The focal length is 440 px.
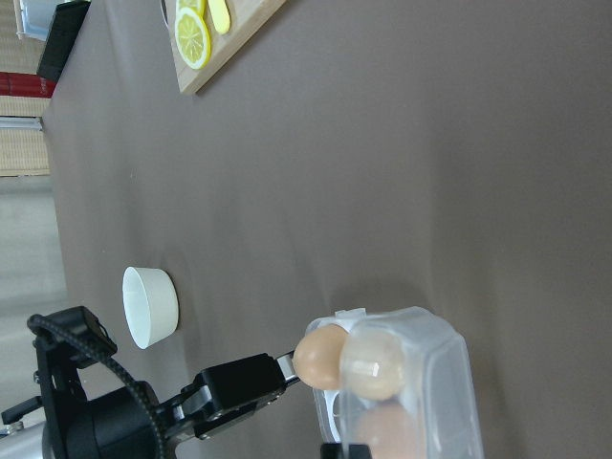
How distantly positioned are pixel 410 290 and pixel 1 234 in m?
1.84

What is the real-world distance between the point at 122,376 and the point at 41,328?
68mm

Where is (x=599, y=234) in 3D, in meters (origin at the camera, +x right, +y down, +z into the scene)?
(0.136, 0.003, 0.205)

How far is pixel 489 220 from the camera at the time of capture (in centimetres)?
24.8

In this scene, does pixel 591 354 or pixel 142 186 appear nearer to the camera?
pixel 591 354

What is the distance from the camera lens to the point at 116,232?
0.85 metres

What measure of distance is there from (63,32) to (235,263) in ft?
2.36

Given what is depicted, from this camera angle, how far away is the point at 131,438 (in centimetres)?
28.9

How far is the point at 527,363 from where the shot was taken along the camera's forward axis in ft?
0.78

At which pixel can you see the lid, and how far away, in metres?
(412, 382), 0.204 metres

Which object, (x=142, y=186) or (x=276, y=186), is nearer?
(x=276, y=186)

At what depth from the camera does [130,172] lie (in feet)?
2.42

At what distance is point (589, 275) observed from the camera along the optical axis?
210mm

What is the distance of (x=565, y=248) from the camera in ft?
0.71

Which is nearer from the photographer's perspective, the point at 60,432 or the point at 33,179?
the point at 60,432

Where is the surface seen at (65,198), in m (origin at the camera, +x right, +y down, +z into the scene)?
(-0.665, -0.082, 1.216)

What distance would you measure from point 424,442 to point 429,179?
150 millimetres

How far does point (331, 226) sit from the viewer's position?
0.35m
